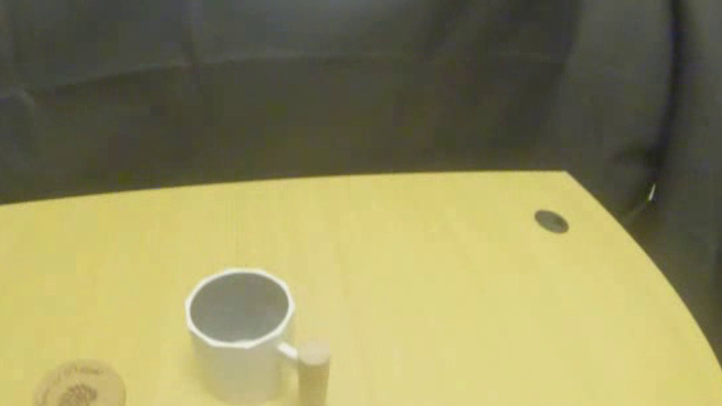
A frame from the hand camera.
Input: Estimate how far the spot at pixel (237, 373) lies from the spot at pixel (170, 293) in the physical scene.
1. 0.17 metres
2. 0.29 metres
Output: 1
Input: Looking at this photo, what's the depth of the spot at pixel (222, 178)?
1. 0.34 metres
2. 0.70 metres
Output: 2
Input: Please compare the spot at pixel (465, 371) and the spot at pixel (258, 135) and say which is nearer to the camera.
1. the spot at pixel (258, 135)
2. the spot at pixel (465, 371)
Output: 2
